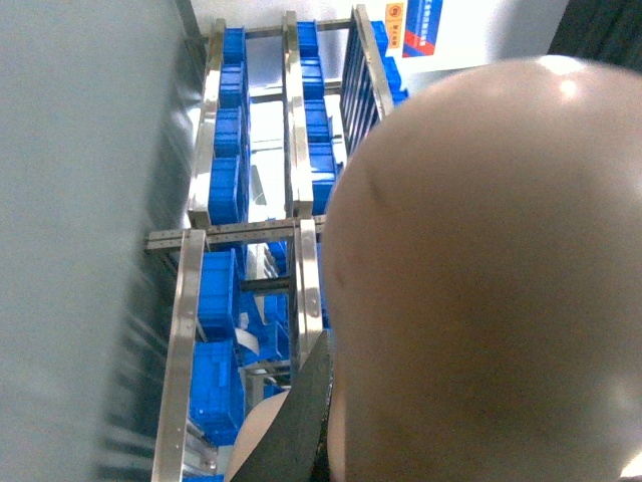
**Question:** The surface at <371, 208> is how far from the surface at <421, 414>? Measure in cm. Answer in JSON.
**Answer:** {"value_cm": 2.9}

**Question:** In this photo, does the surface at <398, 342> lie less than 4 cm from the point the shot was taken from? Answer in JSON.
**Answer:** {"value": false}

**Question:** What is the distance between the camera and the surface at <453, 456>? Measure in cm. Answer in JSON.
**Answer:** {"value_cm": 5.6}

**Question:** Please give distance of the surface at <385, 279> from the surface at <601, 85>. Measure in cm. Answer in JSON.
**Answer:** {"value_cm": 3.7}

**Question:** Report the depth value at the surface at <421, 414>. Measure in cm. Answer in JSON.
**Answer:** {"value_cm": 5.5}

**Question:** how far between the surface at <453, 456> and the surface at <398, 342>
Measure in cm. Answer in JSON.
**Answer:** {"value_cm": 1.8}

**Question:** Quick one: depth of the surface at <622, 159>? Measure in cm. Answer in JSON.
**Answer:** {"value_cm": 4.7}

